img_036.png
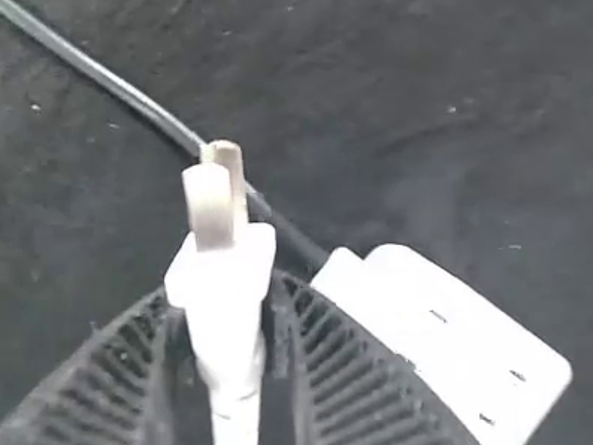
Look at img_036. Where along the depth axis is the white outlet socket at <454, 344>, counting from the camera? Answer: 14.8 cm
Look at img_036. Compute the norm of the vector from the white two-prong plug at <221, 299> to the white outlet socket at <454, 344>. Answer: 5.9 cm
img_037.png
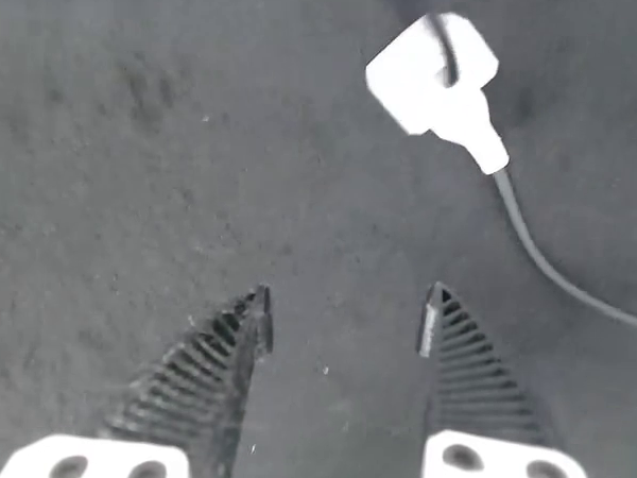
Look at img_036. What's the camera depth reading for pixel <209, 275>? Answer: 11.5 cm
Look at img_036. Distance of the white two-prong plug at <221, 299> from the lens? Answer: 11.4 cm
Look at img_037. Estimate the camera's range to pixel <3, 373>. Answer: 21.7 cm
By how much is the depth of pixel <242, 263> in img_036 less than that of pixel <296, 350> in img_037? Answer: 9.2 cm
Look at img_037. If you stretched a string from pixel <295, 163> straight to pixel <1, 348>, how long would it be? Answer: 15.7 cm
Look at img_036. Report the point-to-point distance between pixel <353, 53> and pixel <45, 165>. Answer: 8.1 cm
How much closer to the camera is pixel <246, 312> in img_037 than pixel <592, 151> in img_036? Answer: 5.6 cm
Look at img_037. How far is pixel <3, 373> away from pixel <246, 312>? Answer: 16.7 cm
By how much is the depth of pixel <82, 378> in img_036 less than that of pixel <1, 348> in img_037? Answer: 11.5 cm
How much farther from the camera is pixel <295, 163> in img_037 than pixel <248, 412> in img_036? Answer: 5.4 cm
